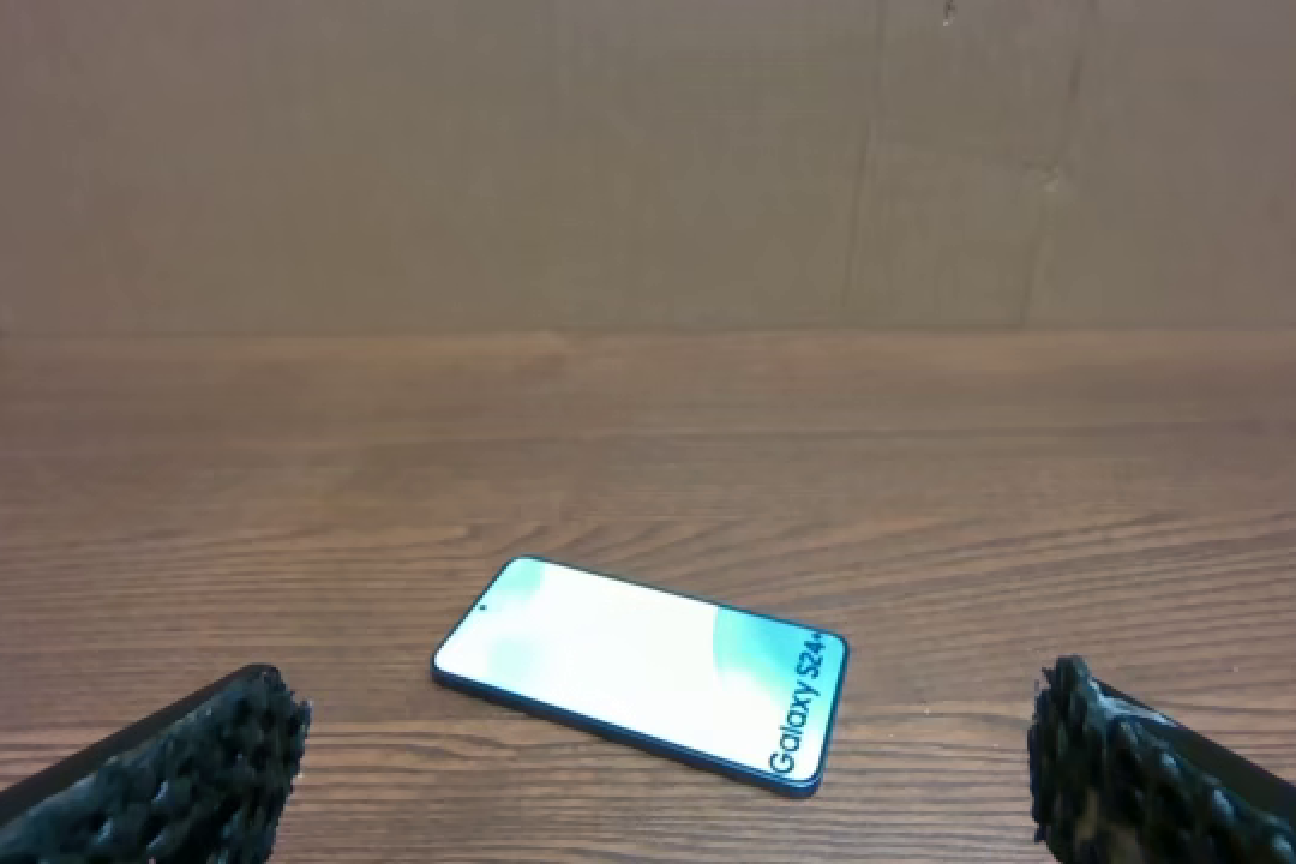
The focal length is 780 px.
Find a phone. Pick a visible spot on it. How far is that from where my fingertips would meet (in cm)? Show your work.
Where the fingertips would meet: pixel (669, 709), depth: about 9.5 cm
Phone: pixel (699, 680), depth: about 30.3 cm
Ahead = object depth - fingertip depth = 30.3 - 9.5 = 20.8 cm
Right of the fingertips: about 1.0 cm
Down from the fingertips: about 6.2 cm
Straight-line distance = sqrt(ahead^2 + right^2 + down^2) = sqrt(20.8^2 + 1.0^2 + 6.2^2) = 21.7 cm
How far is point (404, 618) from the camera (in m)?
0.343
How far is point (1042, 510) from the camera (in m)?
0.416
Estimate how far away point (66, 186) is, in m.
0.554
